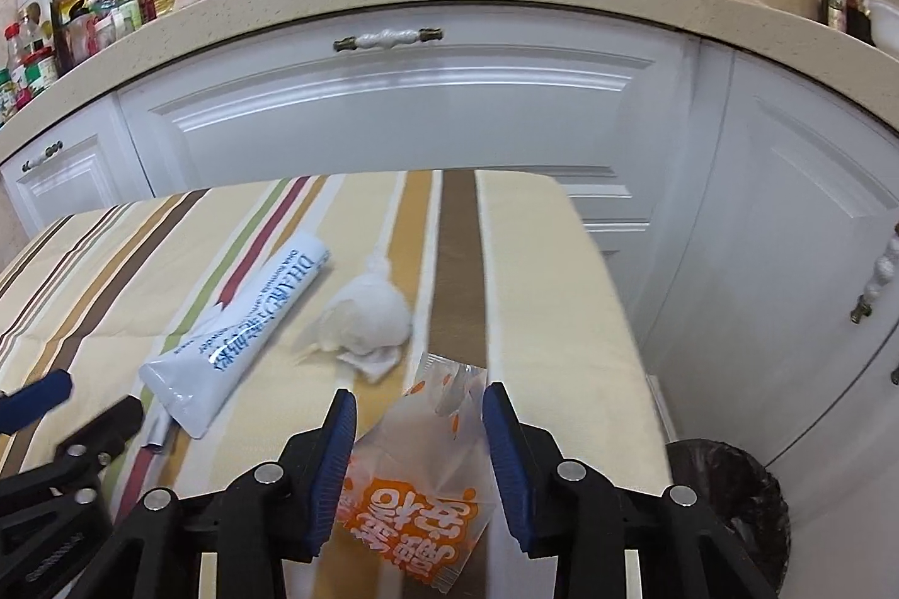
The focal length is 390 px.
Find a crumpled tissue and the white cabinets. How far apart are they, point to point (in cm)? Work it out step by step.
Crumpled tissue: at (366, 319), depth ≈ 16.1 cm
White cabinets: at (414, 120), depth ≈ 43.1 cm
Gap across the image ≈ 22.7 cm
Depth gap = 43.1 - 16.1 = 27.0 cm
Total distance = sqrt(gap across the image^2 + depth gap^2) = sqrt(22.7^2 + 27.0^2) = 35.3 cm
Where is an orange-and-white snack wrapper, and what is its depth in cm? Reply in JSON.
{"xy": [414, 504], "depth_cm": 11.2}
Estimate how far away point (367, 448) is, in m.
0.114
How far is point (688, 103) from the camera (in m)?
0.391
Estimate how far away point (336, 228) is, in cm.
27.8
